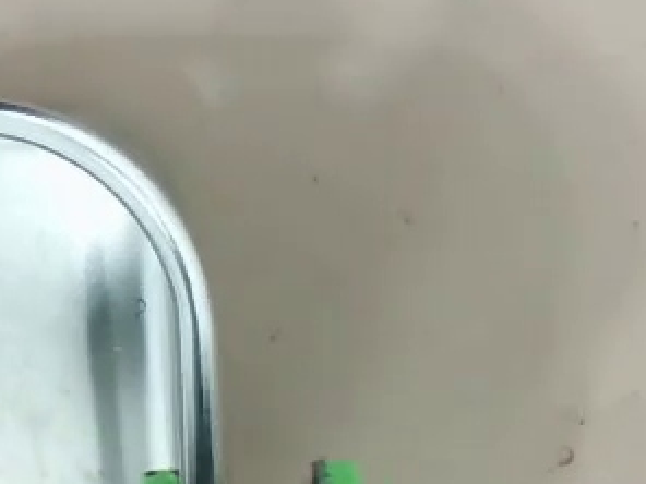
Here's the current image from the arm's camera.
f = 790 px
Camera distance of the point at [437, 118]?
0.147 metres.
Report the point-to-point distance between the point at [376, 330] and the point at [437, 118].
0.044 metres.
How far is the point at [317, 158] from me, looking through this camera?
0.147 metres.
How far is it from the point at [317, 158] over to the point at [503, 474]?
0.083 metres.
Are the camera and the point at [376, 330] less than 0.25 metres apart? Return a boolean.
True
Is it the case that the point at [503, 474] lies farther from the camera than the point at [642, 51]? Return a boolean.
True
